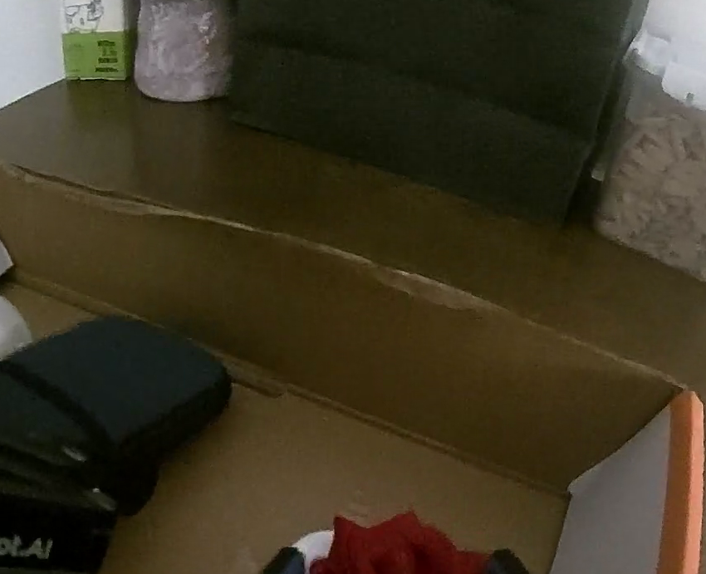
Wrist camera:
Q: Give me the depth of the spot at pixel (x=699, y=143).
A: around 30.4 cm
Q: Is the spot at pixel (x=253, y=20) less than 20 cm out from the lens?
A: no
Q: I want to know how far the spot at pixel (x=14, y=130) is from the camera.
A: around 44.6 cm
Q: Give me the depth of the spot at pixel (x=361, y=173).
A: around 40.8 cm
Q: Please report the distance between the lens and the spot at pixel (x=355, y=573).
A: around 14.7 cm
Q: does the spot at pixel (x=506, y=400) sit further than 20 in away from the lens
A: no
